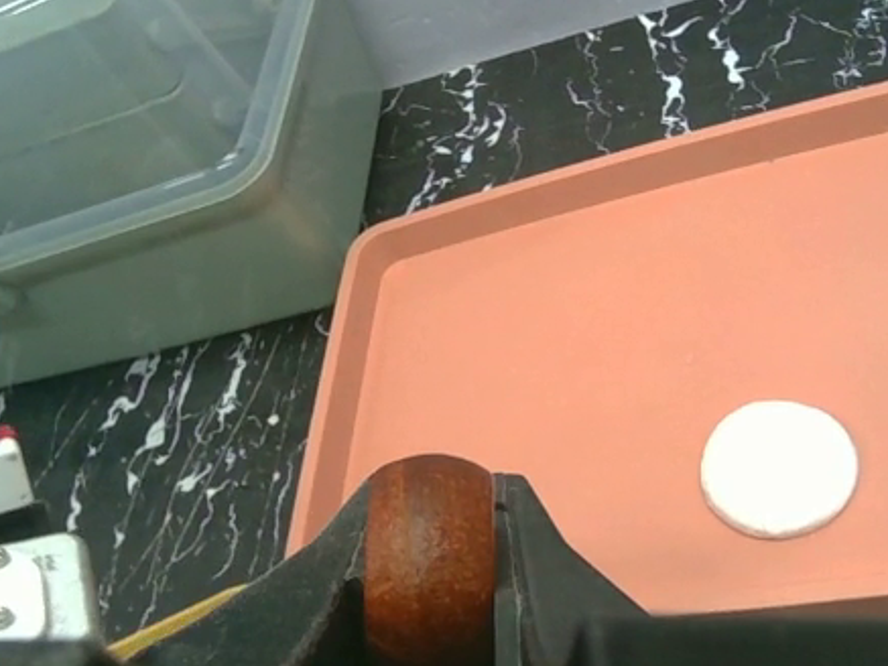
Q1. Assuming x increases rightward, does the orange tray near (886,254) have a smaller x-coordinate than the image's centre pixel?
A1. No

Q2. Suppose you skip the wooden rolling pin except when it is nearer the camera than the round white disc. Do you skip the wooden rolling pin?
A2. No

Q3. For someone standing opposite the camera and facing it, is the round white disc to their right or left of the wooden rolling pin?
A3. Left

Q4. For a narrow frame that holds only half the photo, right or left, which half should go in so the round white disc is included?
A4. Right

